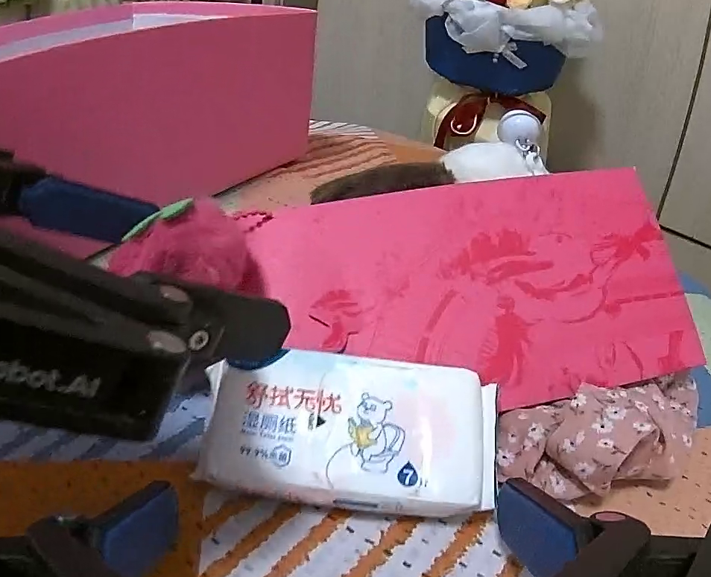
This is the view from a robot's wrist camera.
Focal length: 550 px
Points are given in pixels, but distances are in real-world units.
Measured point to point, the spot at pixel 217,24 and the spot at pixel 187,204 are 16.9 centimeters apart.
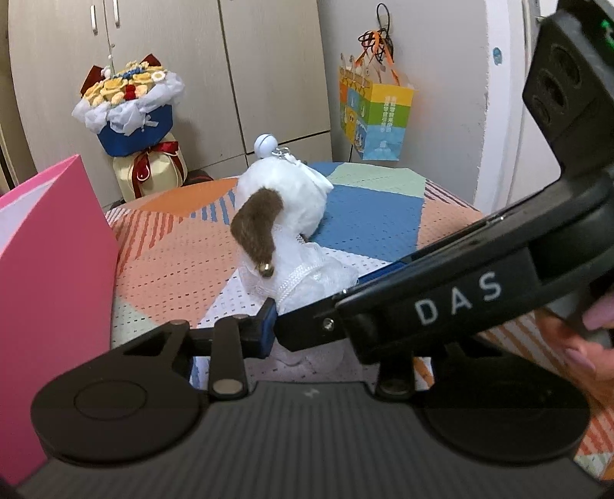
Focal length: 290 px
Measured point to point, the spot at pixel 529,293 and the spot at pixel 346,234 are 20.1 centimeters apart.
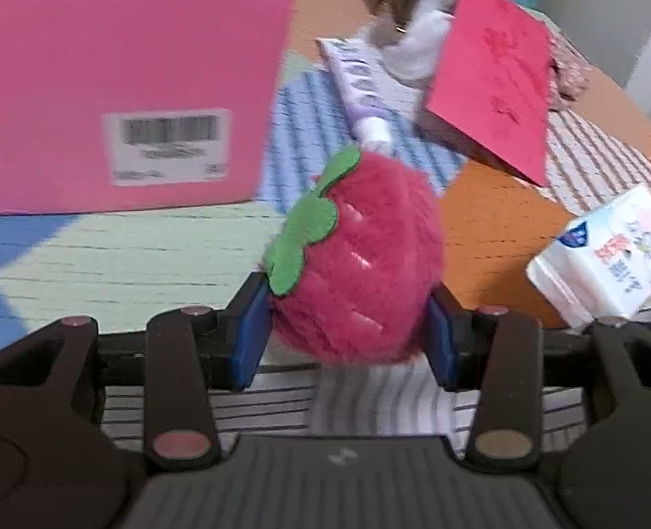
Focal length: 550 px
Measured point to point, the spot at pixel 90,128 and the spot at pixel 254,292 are 10.7 centimeters apart.
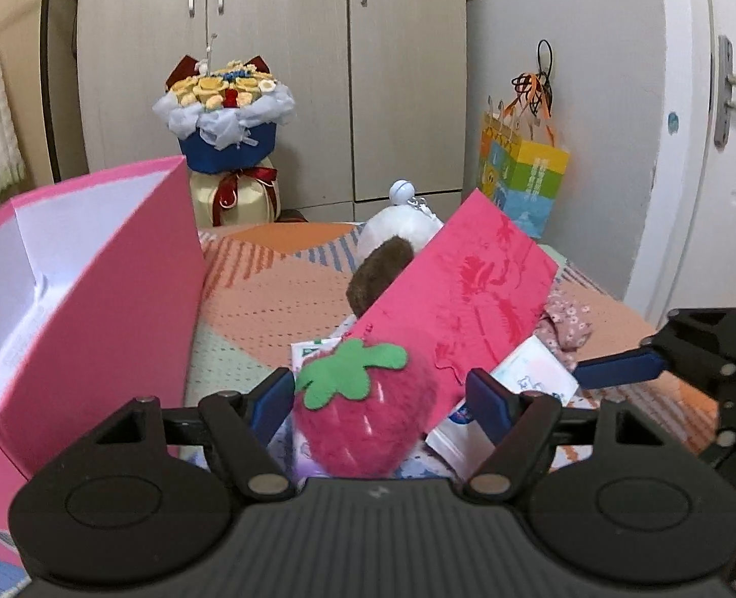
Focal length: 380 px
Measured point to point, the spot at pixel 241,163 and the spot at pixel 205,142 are 8.8 centimeters apart.
